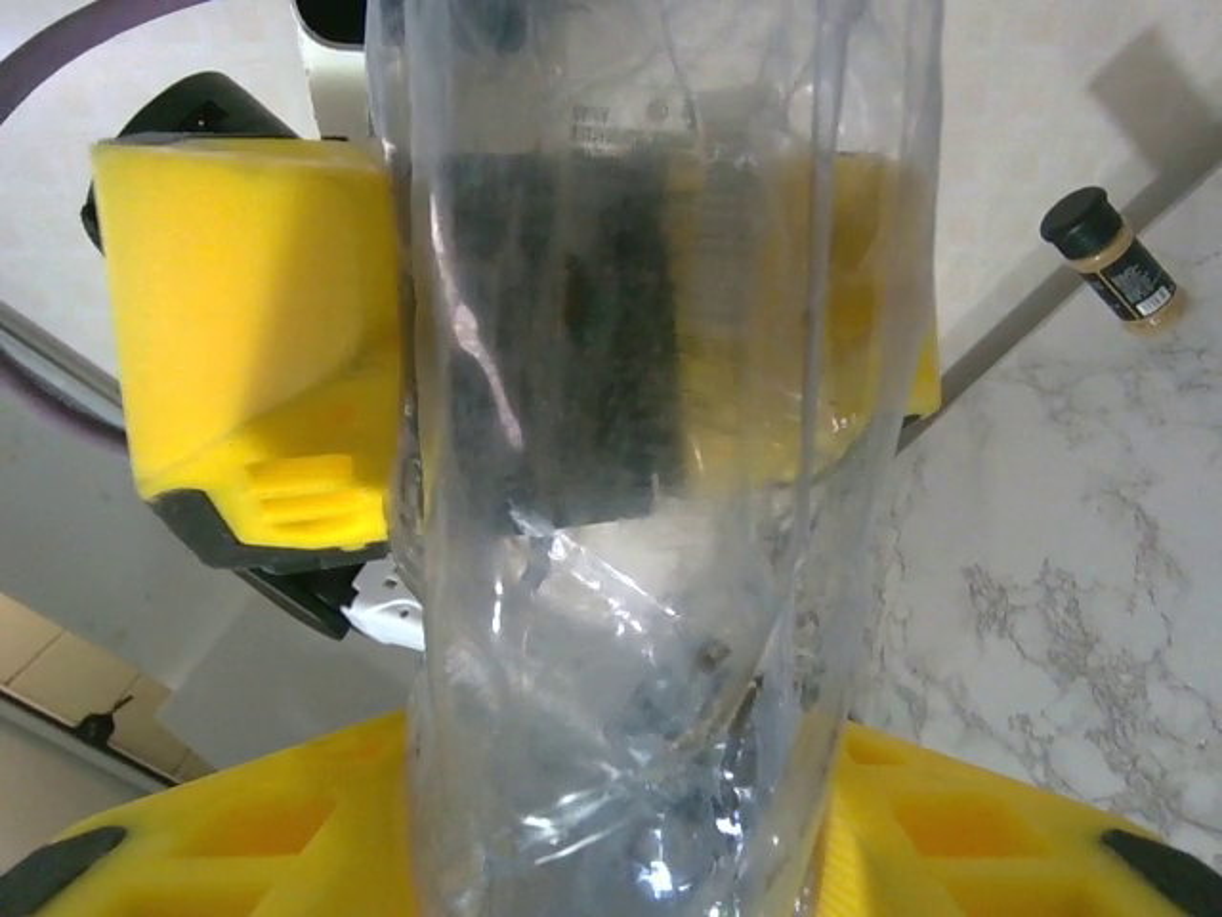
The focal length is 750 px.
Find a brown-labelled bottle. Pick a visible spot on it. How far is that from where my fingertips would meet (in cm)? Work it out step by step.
Where the fingertips would meet: pixel (615, 755), depth ≈ 9.3 cm
Brown-labelled bottle: pixel (1089, 230), depth ≈ 46.1 cm
Forward = object depth - fingertip depth = 46.1 - 9.3 = 36.8 cm
Right of the fingertips ≈ 29.6 cm
Down from the fingertips ≈ -18.1 cm
Distance = sqrt(forward^2 + right^2 + down^2) = sqrt(36.8^2 + 29.6^2 + (-18.1)^2) = 50.6 cm
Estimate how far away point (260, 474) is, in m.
0.07
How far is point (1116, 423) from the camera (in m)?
0.48
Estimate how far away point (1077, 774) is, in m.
0.36
